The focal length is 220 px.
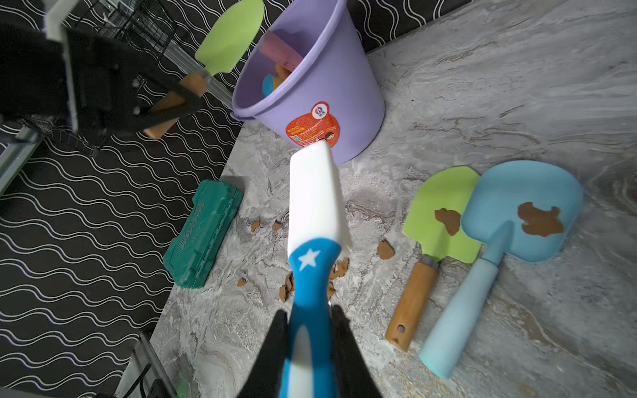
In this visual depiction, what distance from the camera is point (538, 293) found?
0.188 meters

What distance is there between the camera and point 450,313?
20.1 cm

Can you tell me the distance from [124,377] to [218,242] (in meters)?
0.432

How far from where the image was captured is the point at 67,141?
20.58 inches

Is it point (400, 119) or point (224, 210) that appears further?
point (224, 210)

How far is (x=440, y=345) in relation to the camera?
192mm

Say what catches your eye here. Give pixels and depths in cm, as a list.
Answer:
- blue trowel (514, 184): 21.9 cm
- small green trowel (445, 214): 25.3 cm
- blue-handled brush (315, 196): 14.1 cm

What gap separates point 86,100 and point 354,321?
0.319 metres

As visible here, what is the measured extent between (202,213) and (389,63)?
0.521 m

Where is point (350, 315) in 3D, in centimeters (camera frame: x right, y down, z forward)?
(5.3, 14.2, 27.9)

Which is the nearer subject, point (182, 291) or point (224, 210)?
point (224, 210)

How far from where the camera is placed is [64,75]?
0.159 meters

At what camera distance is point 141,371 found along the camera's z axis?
0.535 m

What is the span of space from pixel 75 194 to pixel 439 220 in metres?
0.763

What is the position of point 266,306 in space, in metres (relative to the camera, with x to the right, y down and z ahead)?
(-0.071, 0.174, 0.373)

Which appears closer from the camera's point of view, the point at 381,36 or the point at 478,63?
the point at 478,63

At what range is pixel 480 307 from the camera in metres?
0.198

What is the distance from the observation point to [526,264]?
200 mm
